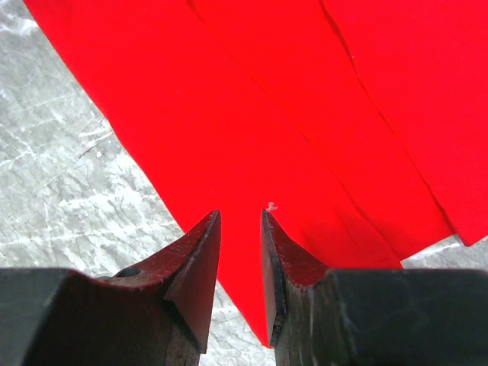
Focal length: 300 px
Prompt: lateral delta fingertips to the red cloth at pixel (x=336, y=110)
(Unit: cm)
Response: right 6.3

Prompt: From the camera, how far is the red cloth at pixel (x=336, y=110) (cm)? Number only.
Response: 20.1

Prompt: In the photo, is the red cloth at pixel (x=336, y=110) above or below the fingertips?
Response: above

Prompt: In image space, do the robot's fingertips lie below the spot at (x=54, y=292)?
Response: no

